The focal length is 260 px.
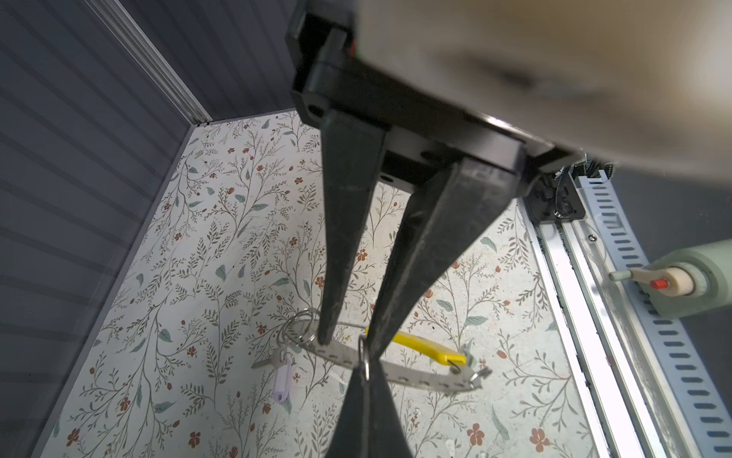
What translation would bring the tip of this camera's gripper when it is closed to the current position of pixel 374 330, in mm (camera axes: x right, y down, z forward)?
(4, -16, 1)

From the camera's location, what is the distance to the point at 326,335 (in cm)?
9.8

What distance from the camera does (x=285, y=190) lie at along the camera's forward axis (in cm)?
50.8

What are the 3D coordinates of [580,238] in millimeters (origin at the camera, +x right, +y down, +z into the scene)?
(299, 12, 358)

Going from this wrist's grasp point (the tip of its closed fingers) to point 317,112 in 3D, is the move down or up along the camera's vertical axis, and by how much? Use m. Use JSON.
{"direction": "up", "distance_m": 0.088}

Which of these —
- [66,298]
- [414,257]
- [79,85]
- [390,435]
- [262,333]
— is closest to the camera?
[390,435]

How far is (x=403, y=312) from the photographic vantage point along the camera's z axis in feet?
0.302

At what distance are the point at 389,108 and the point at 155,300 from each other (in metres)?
0.545

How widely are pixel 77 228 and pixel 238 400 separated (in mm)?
416

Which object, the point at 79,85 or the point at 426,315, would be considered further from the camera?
the point at 79,85

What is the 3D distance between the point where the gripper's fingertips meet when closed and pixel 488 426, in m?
0.281

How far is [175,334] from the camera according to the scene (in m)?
0.408

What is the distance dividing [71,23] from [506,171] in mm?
767

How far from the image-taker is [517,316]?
330 mm

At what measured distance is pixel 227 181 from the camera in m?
0.552

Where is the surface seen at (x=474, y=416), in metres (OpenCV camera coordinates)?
(0.123, 0.199, 0.291)

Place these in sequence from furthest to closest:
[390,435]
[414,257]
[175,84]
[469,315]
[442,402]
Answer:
[175,84]
[469,315]
[442,402]
[414,257]
[390,435]

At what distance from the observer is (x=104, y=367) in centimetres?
40.4

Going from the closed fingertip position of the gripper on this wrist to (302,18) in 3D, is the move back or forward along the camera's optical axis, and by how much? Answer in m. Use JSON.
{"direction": "back", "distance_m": 0.017}

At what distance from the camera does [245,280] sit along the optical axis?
1.411 ft

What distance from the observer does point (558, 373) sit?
0.295 meters

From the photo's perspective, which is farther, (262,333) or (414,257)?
(262,333)

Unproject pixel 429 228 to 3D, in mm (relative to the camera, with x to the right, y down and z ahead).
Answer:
(20, 0, 82)

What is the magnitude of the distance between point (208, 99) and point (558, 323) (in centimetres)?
87.0

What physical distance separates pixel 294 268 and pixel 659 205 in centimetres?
54.4

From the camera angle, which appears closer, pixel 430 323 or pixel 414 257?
pixel 414 257

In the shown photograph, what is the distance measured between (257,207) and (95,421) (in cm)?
37.0
